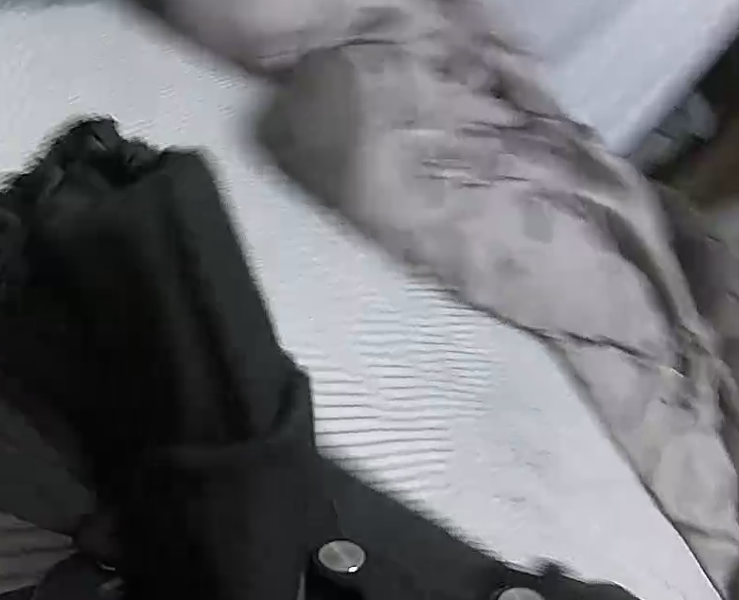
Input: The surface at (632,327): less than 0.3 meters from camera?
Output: No.
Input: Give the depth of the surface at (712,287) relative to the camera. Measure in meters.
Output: 0.868
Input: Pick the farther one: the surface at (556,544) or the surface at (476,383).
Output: surface at (476,383)
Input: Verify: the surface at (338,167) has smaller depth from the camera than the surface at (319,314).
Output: No.
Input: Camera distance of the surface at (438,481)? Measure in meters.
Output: 0.401
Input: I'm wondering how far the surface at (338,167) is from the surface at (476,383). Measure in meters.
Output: 0.246
